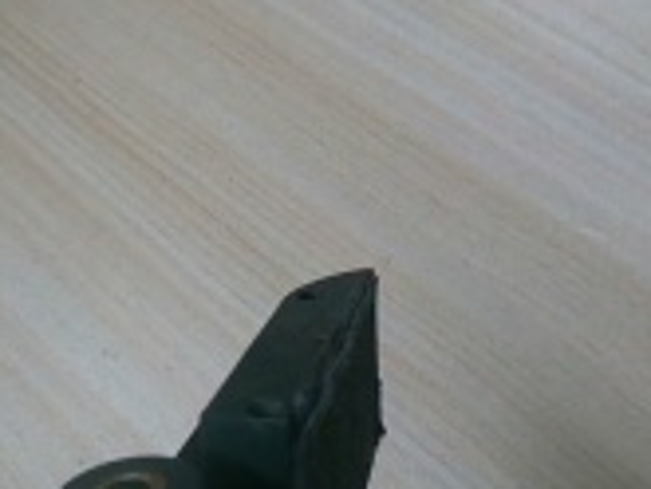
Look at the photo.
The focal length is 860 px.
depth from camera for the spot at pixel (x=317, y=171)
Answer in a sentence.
Judging by eye, the spot at pixel (x=317, y=171) is 7.2 in from the camera.

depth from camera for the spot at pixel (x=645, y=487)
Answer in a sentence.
Judging by eye, the spot at pixel (x=645, y=487) is 5.4 in from the camera.

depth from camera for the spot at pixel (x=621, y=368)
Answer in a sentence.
Judging by eye, the spot at pixel (x=621, y=368) is 5.7 in from the camera.

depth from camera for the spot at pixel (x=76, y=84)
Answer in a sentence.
Judging by eye, the spot at pixel (x=76, y=84) is 8.4 in from the camera.

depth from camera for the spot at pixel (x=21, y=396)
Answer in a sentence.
Judging by eye, the spot at pixel (x=21, y=396) is 7.4 in from the camera.

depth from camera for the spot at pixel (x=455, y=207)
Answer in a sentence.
Judging by eye, the spot at pixel (x=455, y=207) is 6.6 in from the camera.

